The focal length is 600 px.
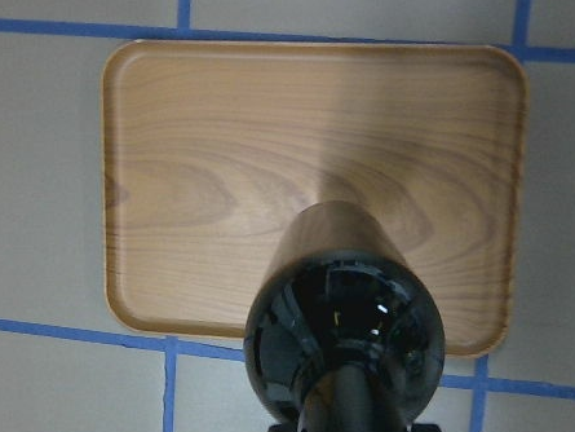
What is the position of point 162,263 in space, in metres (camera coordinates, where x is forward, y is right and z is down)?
(0.474, -0.099, 0.037)

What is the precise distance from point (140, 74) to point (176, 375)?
0.239m

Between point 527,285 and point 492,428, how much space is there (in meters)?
0.115

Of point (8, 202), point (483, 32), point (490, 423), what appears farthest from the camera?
point (8, 202)

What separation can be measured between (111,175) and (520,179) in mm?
306

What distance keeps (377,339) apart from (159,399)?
1.153 feet

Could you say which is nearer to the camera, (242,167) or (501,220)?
(501,220)

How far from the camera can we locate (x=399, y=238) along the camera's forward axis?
44.1cm

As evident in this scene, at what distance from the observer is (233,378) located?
47.7 cm

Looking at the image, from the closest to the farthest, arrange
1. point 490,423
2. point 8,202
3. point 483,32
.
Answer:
point 483,32 < point 490,423 < point 8,202

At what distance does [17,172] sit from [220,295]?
0.625ft

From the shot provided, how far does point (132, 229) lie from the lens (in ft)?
1.556

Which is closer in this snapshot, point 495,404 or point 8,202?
point 495,404

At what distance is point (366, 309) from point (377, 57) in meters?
0.283

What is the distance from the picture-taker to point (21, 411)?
0.512 metres

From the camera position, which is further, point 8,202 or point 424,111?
point 8,202

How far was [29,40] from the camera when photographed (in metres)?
0.474

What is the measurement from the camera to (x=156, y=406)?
49.1cm

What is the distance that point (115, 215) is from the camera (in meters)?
0.475

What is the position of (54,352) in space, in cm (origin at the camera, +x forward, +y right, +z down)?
(50.0, -19.4, 11.4)

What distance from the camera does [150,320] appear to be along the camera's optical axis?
0.481 m

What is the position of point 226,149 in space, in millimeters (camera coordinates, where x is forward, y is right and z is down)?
(456, -46, -50)

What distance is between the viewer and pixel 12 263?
497 mm
